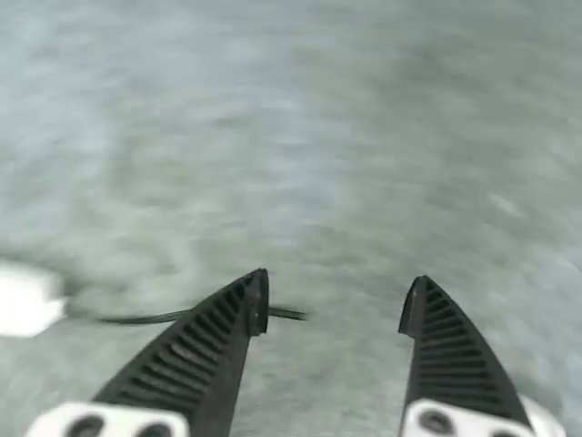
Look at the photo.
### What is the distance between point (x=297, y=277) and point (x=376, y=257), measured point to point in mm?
46 mm.

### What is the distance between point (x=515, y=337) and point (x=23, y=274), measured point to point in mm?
277 mm.

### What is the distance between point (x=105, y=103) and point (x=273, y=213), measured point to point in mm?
99 mm.

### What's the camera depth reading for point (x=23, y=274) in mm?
209 mm.

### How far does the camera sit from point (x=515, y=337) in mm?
249 mm.

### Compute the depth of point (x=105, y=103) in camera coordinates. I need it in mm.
204 mm.

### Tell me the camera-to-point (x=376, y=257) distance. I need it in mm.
230 mm.

